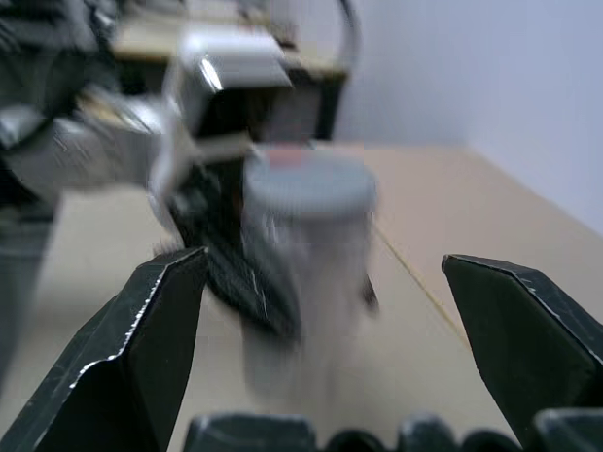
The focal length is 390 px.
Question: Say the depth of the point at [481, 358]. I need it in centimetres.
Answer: 8.7 centimetres

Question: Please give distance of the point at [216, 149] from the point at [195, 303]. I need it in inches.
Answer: 4.0 inches

